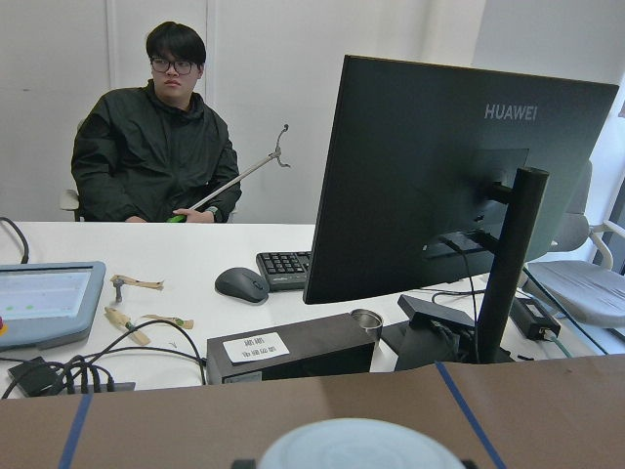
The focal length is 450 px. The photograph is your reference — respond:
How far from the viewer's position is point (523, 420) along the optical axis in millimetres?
493

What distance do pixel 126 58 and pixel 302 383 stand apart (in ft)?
6.53

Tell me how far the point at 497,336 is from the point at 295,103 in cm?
186.5

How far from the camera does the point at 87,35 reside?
1.97 meters

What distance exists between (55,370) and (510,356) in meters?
0.71

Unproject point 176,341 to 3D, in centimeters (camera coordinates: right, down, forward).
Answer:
(-21.7, 17.1, 71.3)

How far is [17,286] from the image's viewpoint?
2.467 ft

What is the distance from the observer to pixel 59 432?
0.42m

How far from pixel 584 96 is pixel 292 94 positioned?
175.6 centimetres

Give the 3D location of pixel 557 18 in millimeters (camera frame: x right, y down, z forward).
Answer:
(926, -818, 1710)

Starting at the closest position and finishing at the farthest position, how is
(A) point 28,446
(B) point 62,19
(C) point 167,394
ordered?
(A) point 28,446
(C) point 167,394
(B) point 62,19

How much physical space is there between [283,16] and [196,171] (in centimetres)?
98.8

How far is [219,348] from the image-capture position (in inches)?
23.86

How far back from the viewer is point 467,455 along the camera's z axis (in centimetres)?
44.2

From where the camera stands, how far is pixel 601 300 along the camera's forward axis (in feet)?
5.43

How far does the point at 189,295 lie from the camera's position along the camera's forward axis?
2.733 ft

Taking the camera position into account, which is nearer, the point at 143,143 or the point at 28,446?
the point at 28,446

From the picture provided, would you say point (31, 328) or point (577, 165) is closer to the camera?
point (31, 328)

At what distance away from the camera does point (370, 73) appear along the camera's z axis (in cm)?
48.1

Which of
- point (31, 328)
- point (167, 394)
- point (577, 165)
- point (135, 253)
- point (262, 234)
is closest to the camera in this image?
point (167, 394)

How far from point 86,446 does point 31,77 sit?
2076 mm

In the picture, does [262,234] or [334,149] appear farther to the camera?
[262,234]

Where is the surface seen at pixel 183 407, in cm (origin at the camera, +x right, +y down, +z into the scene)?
(-13.3, 17.8, 45.9)
